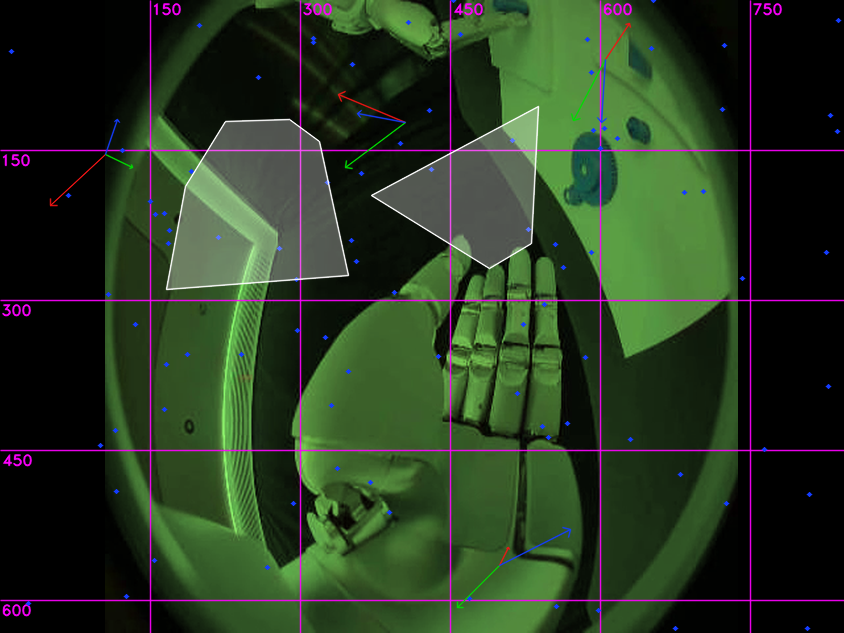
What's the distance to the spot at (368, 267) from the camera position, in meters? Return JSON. {"value_m": 0.908}
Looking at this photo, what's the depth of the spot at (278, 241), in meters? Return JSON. {"value_m": 1.301}
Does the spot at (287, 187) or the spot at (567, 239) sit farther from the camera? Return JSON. {"value": "spot at (287, 187)"}
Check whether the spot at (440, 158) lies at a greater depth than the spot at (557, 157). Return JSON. {"value": true}
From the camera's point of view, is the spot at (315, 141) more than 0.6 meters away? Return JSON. {"value": true}
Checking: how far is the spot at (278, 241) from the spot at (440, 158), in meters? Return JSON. {"value_m": 1.523}
